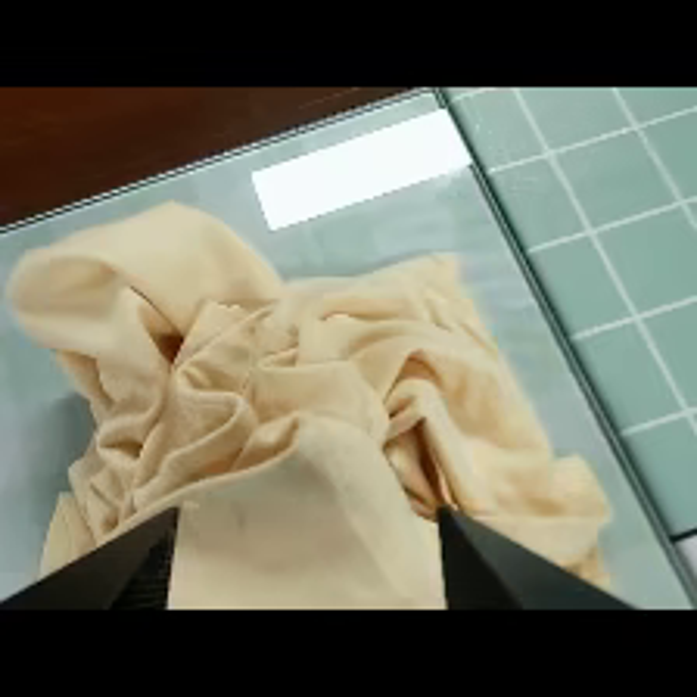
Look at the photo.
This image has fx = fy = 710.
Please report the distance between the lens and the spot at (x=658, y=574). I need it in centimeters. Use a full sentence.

The distance between the lens and the spot at (x=658, y=574) is 30.5 centimeters.

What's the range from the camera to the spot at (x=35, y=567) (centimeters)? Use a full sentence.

Looking through the camera, the spot at (x=35, y=567) is about 32.5 centimeters away.

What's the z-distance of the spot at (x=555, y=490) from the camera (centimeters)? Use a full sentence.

Relative to the camera, the spot at (x=555, y=490) sits at a depth of 31.4 centimeters.

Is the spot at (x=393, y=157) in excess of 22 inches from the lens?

No

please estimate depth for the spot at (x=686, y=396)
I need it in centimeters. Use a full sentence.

The spot at (x=686, y=396) sits 32.9 centimeters from the camera.

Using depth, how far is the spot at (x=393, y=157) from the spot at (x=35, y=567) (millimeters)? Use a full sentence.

The spot at (x=35, y=567) lies at a distance from the spot at (x=393, y=157) of about 271 millimeters.

